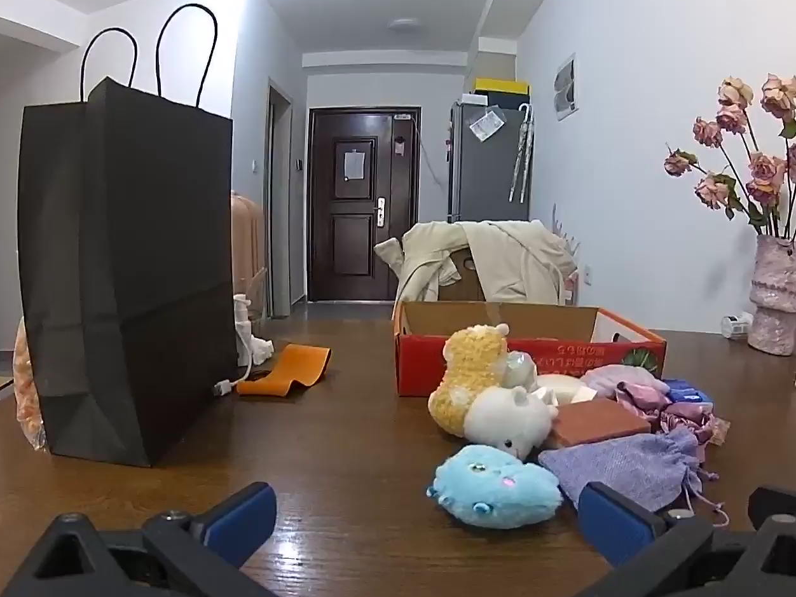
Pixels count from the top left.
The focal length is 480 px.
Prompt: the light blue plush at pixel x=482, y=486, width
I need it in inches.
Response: Approximately 3.3 in.

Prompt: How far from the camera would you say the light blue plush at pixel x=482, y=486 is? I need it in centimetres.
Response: 29.4 cm from the camera.

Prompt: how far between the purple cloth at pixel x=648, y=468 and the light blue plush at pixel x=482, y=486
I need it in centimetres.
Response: ~12.8 cm

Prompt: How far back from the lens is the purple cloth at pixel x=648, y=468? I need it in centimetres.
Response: Looks like 31.6 cm.

